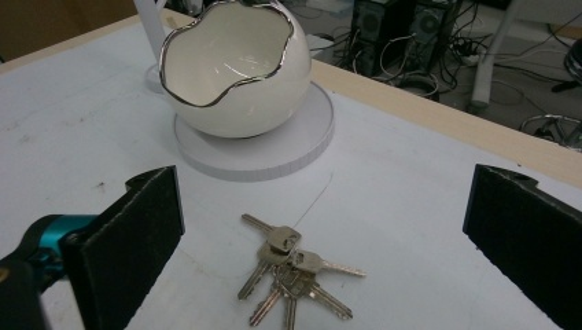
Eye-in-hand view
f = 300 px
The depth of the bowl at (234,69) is 12 inches.
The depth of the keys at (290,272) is 8 inches.
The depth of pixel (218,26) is 11 inches.
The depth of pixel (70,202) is 10 inches.
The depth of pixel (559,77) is 60 inches.
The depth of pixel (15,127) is 13 inches.
